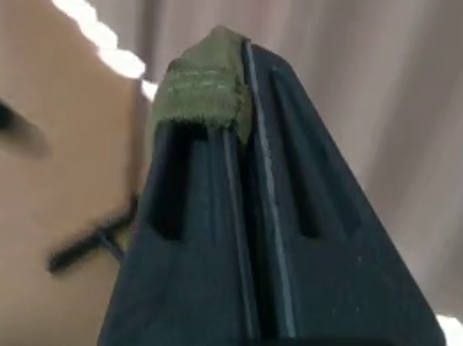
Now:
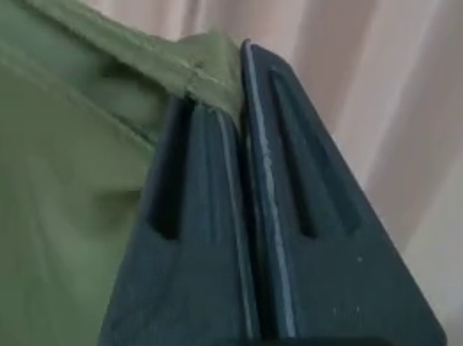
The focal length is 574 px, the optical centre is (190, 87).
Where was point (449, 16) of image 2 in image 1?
out of view
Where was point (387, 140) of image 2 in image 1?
out of view
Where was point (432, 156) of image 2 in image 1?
out of view
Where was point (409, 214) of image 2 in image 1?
out of view
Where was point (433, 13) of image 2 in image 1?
out of view
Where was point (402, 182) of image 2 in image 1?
out of view
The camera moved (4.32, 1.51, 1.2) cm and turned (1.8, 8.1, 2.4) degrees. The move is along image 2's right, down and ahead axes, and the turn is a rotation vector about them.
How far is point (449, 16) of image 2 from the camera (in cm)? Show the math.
In image 1: out of view, so can't triangulate
Estimated depth ≈ 71.6 cm
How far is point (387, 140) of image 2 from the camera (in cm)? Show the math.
In image 1: out of view, so can't triangulate
Estimated depth ≈ 86.2 cm
